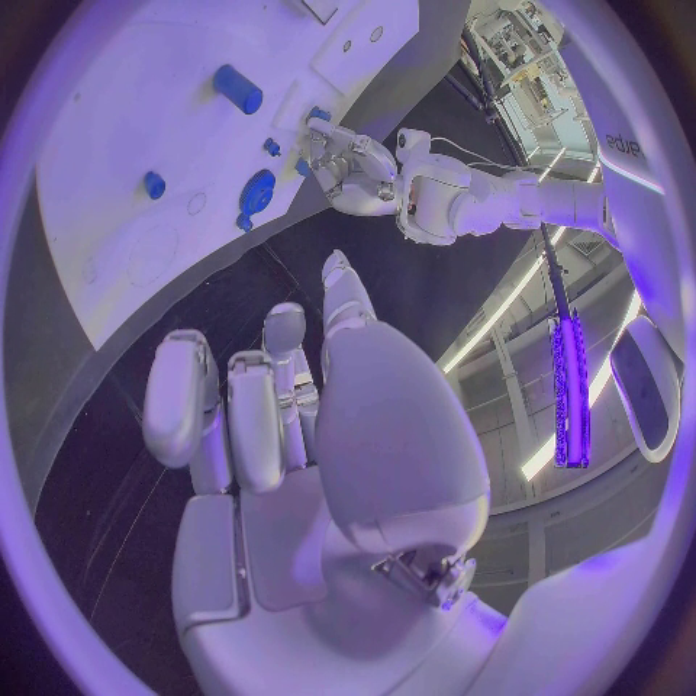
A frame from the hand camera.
**Roughly how far is the spot at pixel x=479, y=287 from the spot at pixel x=499, y=384 in the actual scene?**
2.0m

**How much is the distance from the spot at pixel x=200, y=173 to the spot at pixel x=512, y=382?**
2.9m

**camera distance: the spot at pixel x=499, y=384 less than the spot at pixel x=479, y=287? Reply YES or NO.**
NO

**Check if the spot at pixel x=500, y=463 is closer to camera than the spot at pixel x=200, y=173. Reply YES or NO.**
NO

**Which one is less deep in the scene, the spot at pixel x=170, y=300 or the spot at pixel x=499, y=415?**
The spot at pixel x=170, y=300

**What is the distance between the spot at pixel x=500, y=463 and the spot at pixel x=499, y=415, measured point to point?**
0.6m

